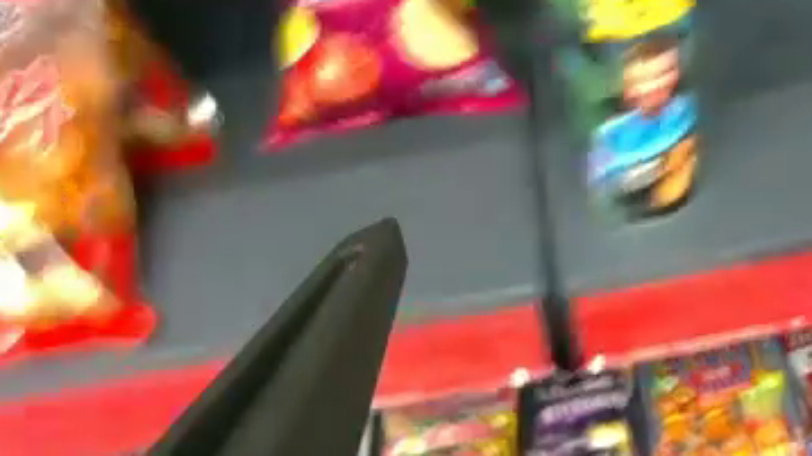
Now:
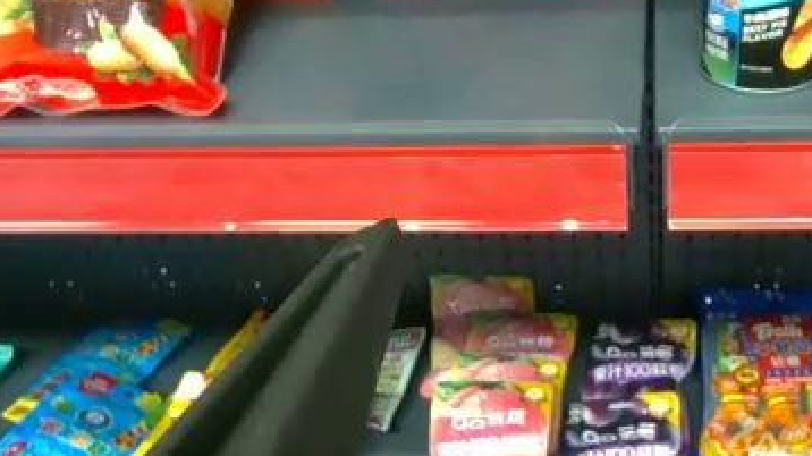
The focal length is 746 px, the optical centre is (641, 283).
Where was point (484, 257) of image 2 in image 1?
hidden
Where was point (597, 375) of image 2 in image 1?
[546, 417]
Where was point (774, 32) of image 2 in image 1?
[651, 178]
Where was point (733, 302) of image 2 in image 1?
hidden
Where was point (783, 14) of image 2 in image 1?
[656, 164]
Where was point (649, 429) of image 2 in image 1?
out of view
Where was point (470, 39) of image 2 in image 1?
[371, 199]
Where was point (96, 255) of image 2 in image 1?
hidden
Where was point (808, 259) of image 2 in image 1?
hidden
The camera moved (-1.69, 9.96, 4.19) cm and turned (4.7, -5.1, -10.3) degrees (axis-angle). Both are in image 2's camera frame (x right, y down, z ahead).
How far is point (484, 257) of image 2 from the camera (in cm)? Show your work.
Match in image 1: hidden, so can't triangulate
Depth by eye: about 78.5 cm
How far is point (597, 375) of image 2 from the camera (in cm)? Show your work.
Match in image 1: (546, 417)
Lens distortion: small
Corrected for the turn = (546, 417) rotated by (-4.7, 5.1, 10.3) degrees = (583, 466)
Disparity in y = 466 - 375 = 91 px
Pixels from centre = 466 - 283 = 183 px
Depth = (focal length * move down - pixels from centre * move ahead) / disparity = (746 * 9.96 - 183 * 4.19) / 91 = (7430.16 - 766.77) / 91 = 6663.39 / 91 = 73.2 cm
